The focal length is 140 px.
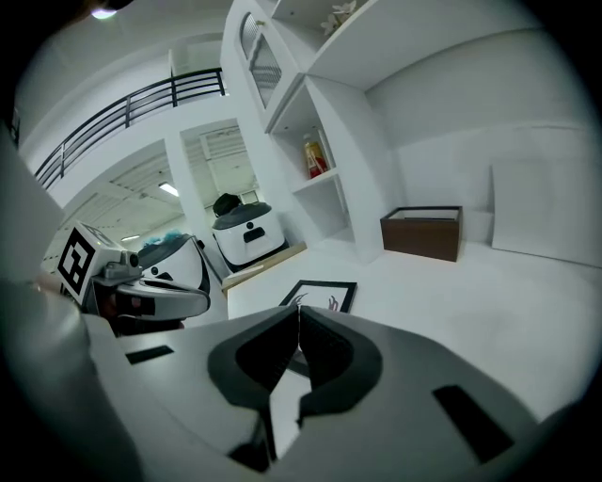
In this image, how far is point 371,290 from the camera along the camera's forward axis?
26.9 centimetres

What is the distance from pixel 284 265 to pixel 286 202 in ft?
2.667

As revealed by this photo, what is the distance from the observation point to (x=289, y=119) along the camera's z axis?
0.393 meters

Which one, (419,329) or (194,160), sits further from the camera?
(194,160)

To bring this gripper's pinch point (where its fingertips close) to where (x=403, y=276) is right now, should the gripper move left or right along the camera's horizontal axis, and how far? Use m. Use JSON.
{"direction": "right", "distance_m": 0.228}

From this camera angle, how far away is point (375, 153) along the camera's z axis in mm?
334

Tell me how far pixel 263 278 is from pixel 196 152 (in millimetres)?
3021

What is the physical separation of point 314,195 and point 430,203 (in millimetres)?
413

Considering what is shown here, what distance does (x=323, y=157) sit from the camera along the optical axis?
1.591 ft

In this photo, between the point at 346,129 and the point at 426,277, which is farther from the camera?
the point at 346,129

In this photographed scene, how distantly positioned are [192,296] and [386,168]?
51.1cm

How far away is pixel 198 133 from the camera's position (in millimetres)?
1428

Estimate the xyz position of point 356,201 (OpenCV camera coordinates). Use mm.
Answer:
(129, -86, 318)

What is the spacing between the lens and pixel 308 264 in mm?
471

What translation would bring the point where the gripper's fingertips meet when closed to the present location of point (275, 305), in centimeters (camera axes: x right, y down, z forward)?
(-5.8, 10.8, 21.2)

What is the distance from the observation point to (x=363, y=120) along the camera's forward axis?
306 millimetres

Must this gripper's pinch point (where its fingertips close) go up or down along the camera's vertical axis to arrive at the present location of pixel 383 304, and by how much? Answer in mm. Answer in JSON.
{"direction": "down", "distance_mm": 67}

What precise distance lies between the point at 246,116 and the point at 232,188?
3.213 metres

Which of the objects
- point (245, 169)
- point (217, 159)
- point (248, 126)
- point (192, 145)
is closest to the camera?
point (248, 126)

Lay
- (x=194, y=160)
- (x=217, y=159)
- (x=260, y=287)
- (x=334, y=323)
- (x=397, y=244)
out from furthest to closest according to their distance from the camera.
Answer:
(x=217, y=159), (x=194, y=160), (x=260, y=287), (x=397, y=244), (x=334, y=323)

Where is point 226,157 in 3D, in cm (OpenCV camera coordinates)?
(-169.2, -179.3, 269.6)

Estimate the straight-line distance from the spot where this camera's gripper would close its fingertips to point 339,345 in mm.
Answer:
53

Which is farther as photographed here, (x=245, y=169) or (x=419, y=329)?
(x=245, y=169)

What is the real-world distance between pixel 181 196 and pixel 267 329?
1.957 metres

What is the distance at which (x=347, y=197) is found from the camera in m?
0.311

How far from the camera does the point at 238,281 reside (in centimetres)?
71.9

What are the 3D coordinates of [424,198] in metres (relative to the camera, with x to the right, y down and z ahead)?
(0.371, -0.121, 0.344)
